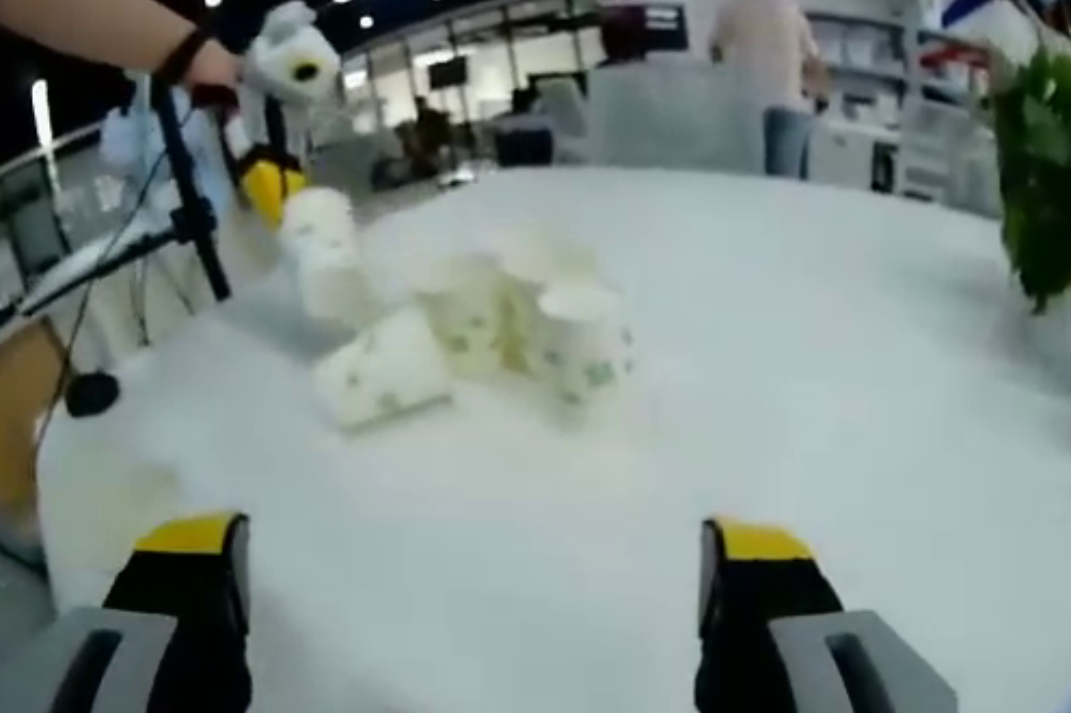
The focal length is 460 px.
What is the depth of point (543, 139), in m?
4.167
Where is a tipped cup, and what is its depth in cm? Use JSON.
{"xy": [383, 374], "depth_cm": 30.0}
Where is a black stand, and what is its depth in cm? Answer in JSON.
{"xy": [188, 206], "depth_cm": 66.4}
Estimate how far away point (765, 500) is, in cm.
19.7
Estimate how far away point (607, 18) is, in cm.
232.0
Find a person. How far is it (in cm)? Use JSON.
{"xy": [767, 33], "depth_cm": 149.4}
